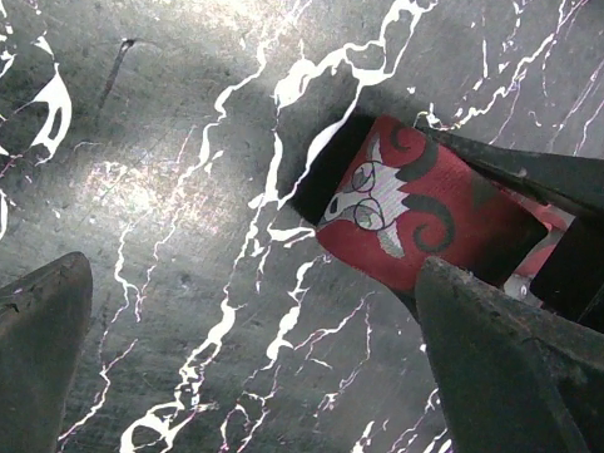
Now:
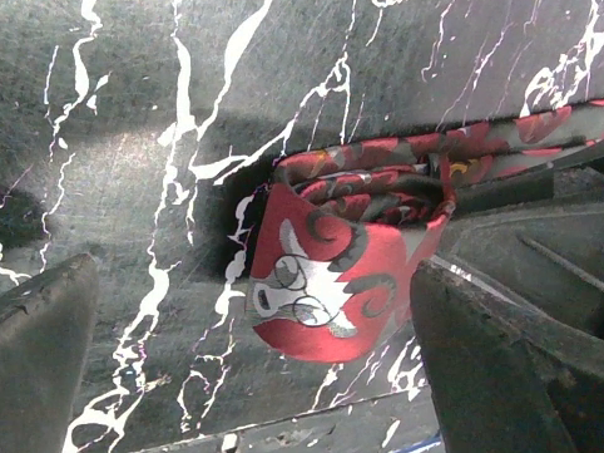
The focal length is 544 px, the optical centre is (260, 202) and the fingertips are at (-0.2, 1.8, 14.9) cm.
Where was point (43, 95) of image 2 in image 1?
[176, 158]
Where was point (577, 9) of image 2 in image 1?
out of view
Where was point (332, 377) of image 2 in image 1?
[359, 450]
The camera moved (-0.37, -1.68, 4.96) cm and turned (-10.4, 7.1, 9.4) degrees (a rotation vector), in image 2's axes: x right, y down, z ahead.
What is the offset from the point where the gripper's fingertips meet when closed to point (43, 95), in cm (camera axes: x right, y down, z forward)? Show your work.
In image 1: (176, 158)
Lens distortion: small
Without the rotation = (176, 158) rotated by (10.4, -7.1, -9.4) degrees = (87, 75)
Shift in x = 87 − 43 = 44 px
Pixels from centre = 87 − 260 = -173 px
Depth = (focal length × move right − pixels from centre × move ahead) ÷ shift = (544 × (-0.37) − (-173) × 4.96) ÷ 44 = (-201.28 − (-858.08)) ÷ 44 = 656.8 ÷ 44 = 14.9 cm
Right of the camera = (x − centre x) × depth ÷ focal length = (43 − 260) × 14.9 ÷ 544 = -5.9 cm
Down from the camera = (y − centre y) × depth ÷ focal length = (95 − 202) × 14.9 ÷ 544 = -2.9 cm
Offset = (right, down, depth) − fingertips = (-5.9, -2.9, 14.9) − (-0.2, 1.8, 14.9) = (-5.7, -4.7, 0.0) cm
Between the fingers? no
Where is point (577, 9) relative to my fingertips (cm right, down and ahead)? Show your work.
In image 1: out of view, so can't triangulate
Estimated depth ≈ 27.6 cm
Right of the camera ≈ 16.3 cm
Down from the camera ≈ -9.9 cm
Offset = (right, down, depth) − fingertips = (16.3, -9.9, 27.6) − (-0.2, 1.8, 14.9) = (16.5, -11.7, 12.7) cm
Between the fingers? no
